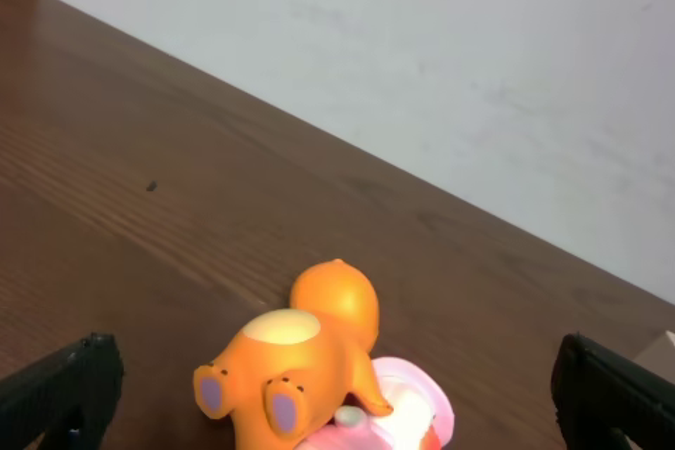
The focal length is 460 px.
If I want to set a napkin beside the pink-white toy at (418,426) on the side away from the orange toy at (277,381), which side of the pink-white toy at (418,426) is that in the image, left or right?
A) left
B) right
B

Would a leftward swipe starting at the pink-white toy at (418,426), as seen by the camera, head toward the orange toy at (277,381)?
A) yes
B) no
A

